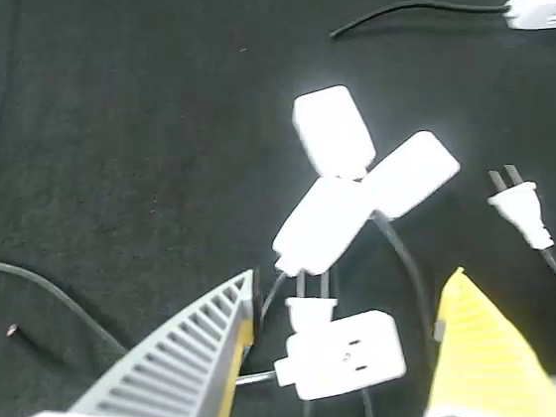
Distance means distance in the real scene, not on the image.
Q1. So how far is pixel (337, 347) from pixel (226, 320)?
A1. 4.7 inches

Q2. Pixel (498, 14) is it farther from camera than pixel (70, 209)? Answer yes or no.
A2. Yes

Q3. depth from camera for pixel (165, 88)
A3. 10.5 inches

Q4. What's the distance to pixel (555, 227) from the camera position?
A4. 10.9 inches

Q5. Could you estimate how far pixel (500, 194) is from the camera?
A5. 10.7 inches

